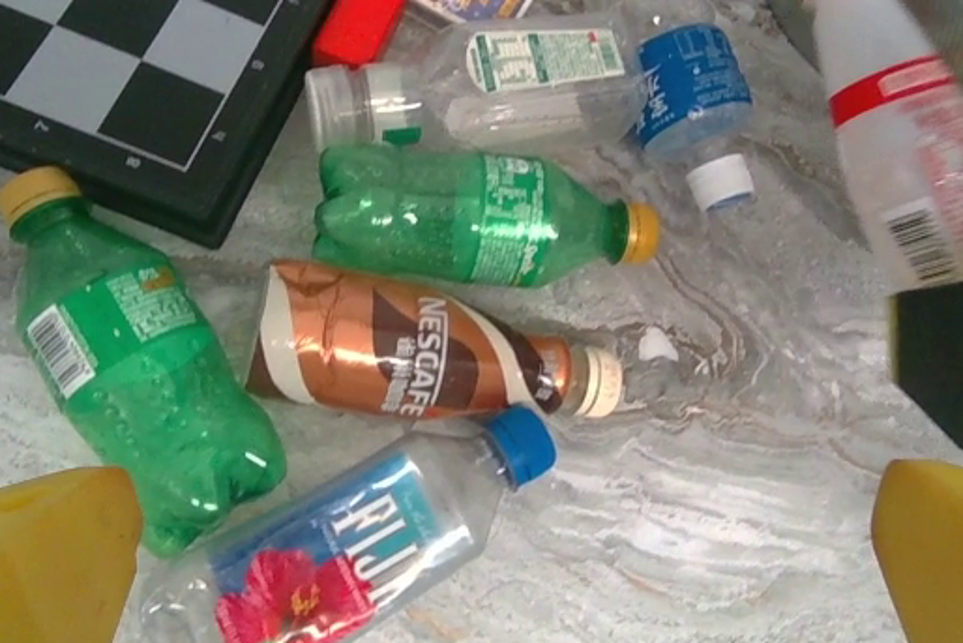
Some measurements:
Prompt: Is the green bottle @ (132, 360)'s center x pixel coordinate less than the brown bottle @ (360, 342)'s?
Response: yes

Prompt: If the brown bottle @ (360, 342) and the green bottle @ (132, 360) traded places in a tray, with the brown bottle @ (360, 342) moving to where the green bottle @ (132, 360) is, which way in the image would the brown bottle @ (360, 342) move, right or left?
Response: left

